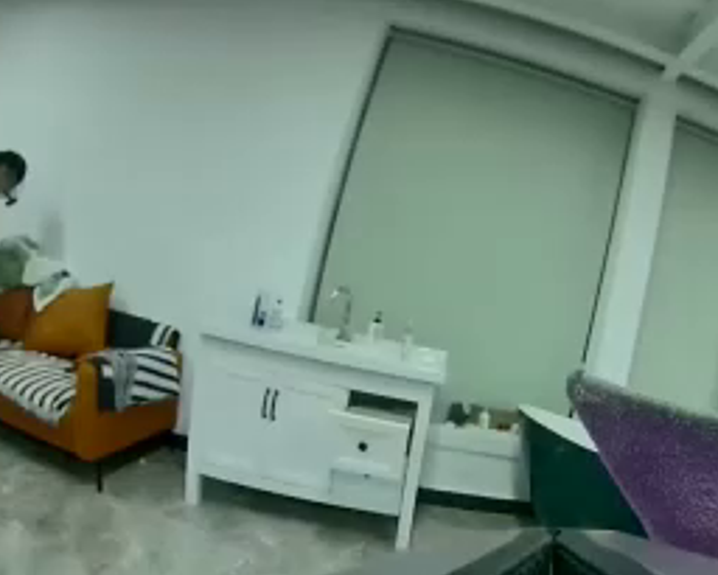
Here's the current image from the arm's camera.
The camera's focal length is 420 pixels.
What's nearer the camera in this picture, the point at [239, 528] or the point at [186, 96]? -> the point at [239, 528]
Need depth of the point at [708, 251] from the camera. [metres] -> around 1.95 meters
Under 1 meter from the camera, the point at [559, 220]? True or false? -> false
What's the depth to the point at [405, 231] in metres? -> around 2.32 meters
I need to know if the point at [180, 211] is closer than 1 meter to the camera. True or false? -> false
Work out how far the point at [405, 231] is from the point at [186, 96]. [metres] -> around 1.43 meters
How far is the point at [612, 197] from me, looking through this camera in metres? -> around 2.11 meters
